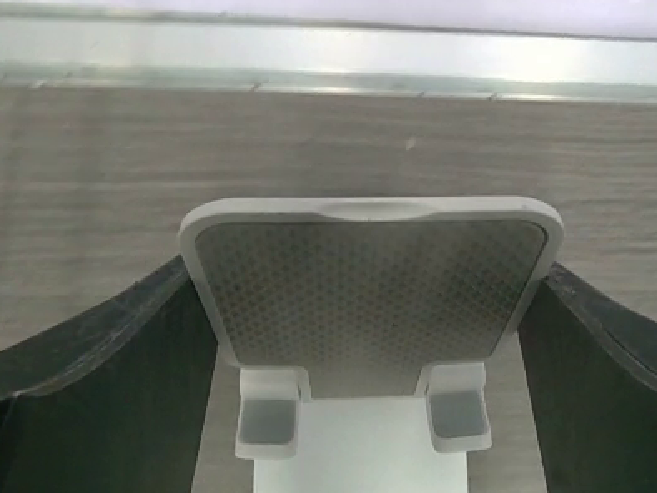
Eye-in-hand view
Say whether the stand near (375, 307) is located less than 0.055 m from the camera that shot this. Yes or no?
No
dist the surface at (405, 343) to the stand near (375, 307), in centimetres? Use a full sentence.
A string stretched from the surface at (405, 343) to the stand near (375, 307) would measure 2.0 cm.
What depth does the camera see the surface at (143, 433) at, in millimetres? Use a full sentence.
The range from the camera to the surface at (143, 433) is 105 mm.
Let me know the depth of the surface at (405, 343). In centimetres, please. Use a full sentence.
From the lens, the surface at (405, 343) is about 14.7 cm away.
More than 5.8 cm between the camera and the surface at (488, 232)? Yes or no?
Yes
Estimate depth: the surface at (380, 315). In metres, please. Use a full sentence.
From where the picture was taken, the surface at (380, 315) is about 0.134 m away.
